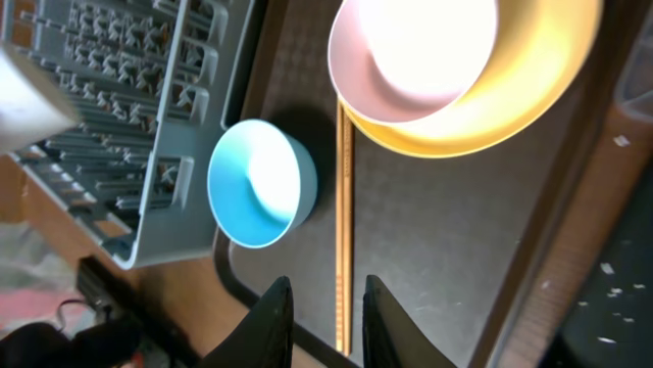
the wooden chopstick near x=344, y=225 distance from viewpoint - 12.2 in.
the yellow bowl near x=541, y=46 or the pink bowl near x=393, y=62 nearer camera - The yellow bowl.
